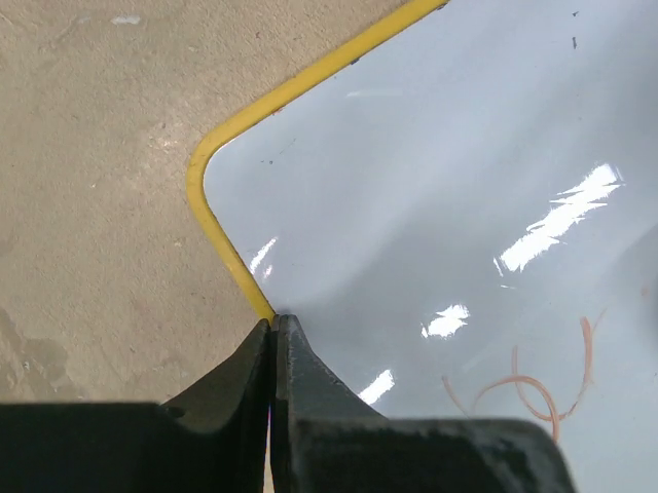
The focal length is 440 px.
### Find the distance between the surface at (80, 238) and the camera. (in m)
0.153 m

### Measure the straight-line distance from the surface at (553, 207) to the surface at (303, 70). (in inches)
3.4 in

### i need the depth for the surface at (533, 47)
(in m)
0.127 m

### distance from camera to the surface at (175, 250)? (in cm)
15.1 cm

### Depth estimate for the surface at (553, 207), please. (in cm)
13.8 cm

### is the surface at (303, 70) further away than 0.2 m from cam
no

